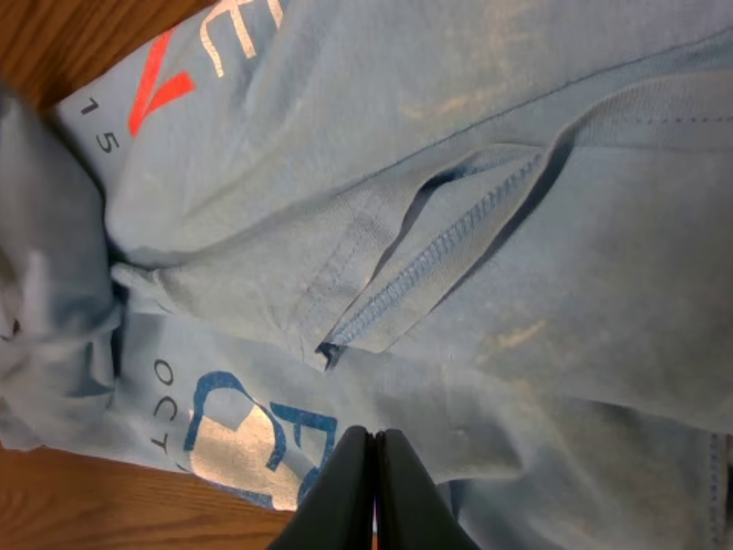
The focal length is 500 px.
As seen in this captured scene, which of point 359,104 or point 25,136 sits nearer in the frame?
point 359,104

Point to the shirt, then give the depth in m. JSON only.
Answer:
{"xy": [576, 229], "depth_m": 0.130}

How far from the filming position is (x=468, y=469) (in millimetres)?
162

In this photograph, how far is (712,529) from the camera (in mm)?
129

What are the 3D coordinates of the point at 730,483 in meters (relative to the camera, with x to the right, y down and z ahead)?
(0.097, 0.055, 0.129)

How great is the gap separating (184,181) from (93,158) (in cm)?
6.8

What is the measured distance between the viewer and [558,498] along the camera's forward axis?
14.9cm

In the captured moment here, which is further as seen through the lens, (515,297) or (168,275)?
(168,275)

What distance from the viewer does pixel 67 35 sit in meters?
0.24

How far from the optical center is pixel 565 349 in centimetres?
13.5

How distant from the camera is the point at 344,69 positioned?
16.2cm

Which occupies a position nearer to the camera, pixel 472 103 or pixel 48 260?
pixel 472 103

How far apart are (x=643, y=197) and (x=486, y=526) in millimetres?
119

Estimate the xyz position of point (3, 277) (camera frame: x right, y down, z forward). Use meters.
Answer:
(-0.166, 0.001, 0.227)

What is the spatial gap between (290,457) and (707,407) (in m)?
0.15

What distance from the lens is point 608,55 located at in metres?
0.12

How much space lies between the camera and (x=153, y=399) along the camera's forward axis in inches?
10.01
